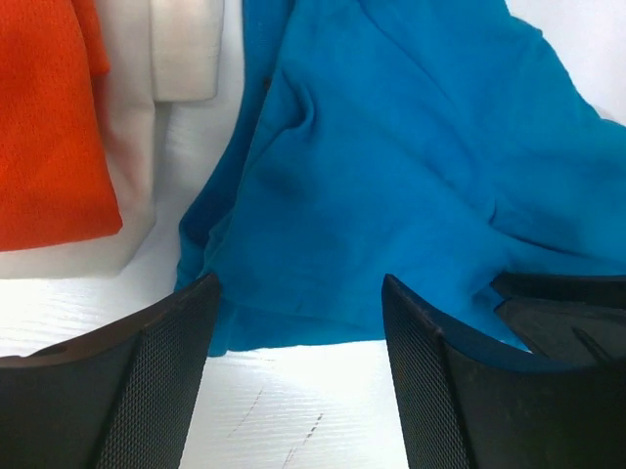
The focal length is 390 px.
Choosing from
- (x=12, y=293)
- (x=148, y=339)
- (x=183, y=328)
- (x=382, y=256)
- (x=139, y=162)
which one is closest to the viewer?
(x=148, y=339)

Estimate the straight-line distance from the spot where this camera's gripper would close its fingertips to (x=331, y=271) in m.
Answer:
0.053

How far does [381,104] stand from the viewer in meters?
0.203

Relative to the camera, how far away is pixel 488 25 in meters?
0.215

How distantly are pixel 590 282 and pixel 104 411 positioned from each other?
0.255 meters

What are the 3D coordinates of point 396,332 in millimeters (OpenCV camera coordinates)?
(26, 30, 121)

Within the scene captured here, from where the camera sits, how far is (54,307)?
168 mm

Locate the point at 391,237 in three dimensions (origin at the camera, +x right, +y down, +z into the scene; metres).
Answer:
(0.044, 0.000, 0.213)

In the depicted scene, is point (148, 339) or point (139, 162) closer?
point (148, 339)

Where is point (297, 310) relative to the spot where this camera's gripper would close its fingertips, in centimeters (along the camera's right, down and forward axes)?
(-0.2, 2.0, 4.6)

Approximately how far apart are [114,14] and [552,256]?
32.1cm

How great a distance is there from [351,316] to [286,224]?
0.066 m

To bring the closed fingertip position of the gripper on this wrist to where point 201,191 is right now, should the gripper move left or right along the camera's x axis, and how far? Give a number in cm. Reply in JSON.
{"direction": "left", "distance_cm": 4.7}

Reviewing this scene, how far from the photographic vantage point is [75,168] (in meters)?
0.103

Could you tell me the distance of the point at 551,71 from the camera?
24.4 cm

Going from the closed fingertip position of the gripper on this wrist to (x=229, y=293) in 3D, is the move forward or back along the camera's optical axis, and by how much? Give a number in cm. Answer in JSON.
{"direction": "forward", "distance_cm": 3.0}

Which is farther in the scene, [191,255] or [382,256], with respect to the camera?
[382,256]

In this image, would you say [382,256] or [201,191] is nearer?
[201,191]

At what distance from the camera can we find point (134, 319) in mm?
97

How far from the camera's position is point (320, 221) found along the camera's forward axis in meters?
0.198

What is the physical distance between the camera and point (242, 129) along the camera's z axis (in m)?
0.181

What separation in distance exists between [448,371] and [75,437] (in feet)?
0.223

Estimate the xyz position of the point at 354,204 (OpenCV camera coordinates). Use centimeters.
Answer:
(2.2, -1.8, 20.4)

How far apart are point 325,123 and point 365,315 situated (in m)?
0.108

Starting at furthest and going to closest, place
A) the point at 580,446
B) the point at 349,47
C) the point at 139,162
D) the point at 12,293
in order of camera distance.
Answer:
the point at 349,47 > the point at 12,293 > the point at 139,162 > the point at 580,446

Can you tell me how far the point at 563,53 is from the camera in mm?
258

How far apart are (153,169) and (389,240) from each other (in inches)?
5.00
